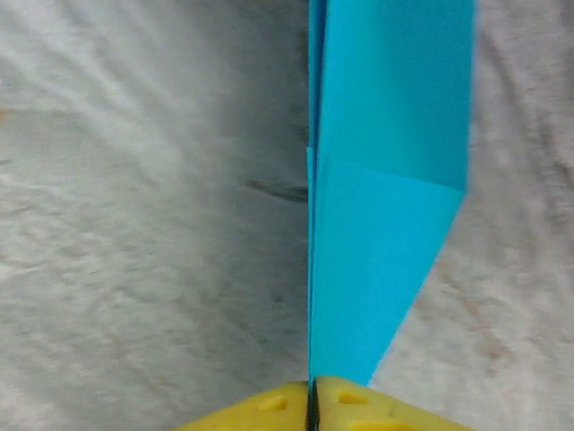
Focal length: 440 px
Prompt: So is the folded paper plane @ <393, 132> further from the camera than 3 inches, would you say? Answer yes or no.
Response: yes

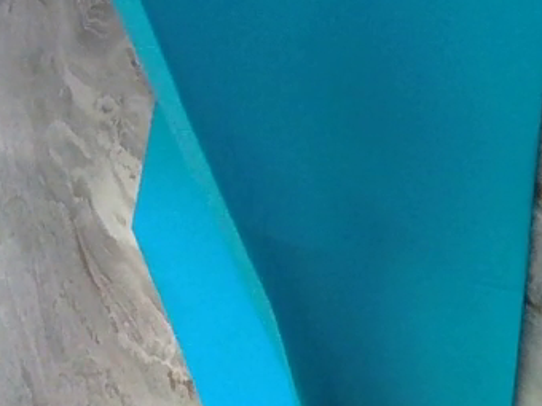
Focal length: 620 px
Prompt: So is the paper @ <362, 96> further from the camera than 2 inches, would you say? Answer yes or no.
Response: yes

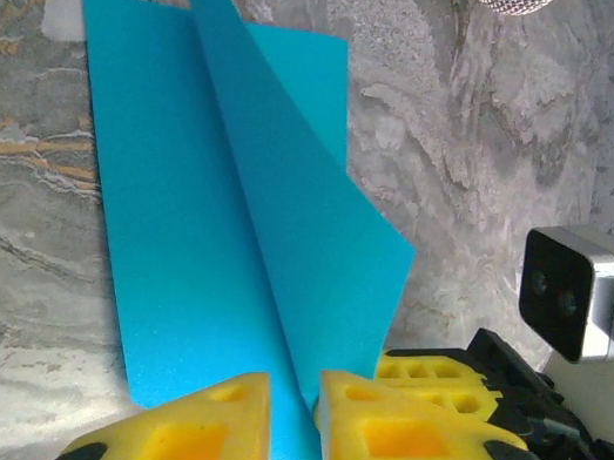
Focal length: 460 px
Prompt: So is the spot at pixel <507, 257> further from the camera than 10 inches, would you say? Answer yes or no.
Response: yes

